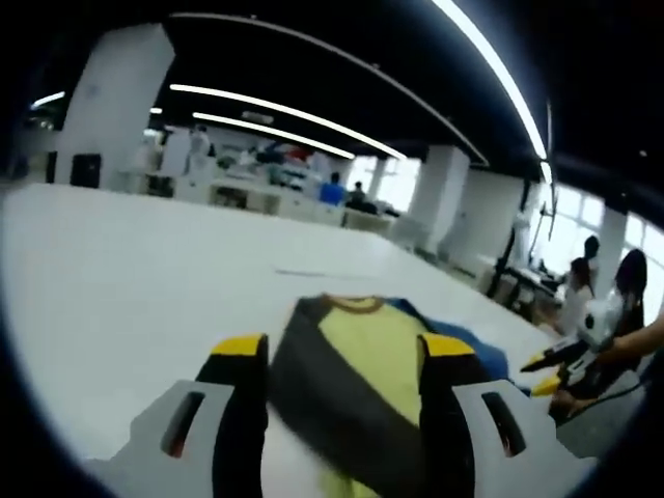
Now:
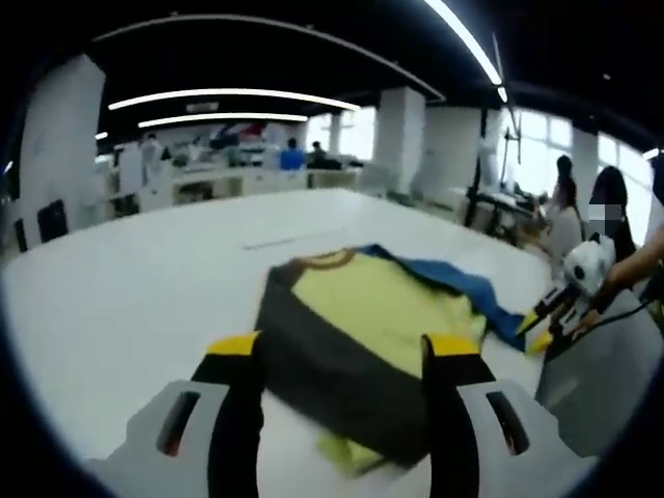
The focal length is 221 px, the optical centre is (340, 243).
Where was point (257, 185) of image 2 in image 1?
[293, 209]
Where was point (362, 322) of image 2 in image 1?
[382, 372]
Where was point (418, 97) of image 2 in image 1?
[464, 157]
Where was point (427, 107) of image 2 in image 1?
[471, 169]
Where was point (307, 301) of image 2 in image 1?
[331, 340]
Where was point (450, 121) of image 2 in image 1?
[489, 188]
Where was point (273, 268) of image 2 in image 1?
[301, 299]
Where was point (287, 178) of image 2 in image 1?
[324, 212]
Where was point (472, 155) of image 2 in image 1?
[507, 225]
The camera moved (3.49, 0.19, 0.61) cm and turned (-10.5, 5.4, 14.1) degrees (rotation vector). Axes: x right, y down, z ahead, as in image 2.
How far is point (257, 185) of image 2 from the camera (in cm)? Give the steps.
Match in image 1: (293, 209)
Lens distortion: too large to triangulate
Depth ≈ 218.9 cm
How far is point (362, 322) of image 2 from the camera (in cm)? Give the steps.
Match in image 1: (382, 372)
Lens distortion: too large to triangulate
Depth ≈ 27.9 cm
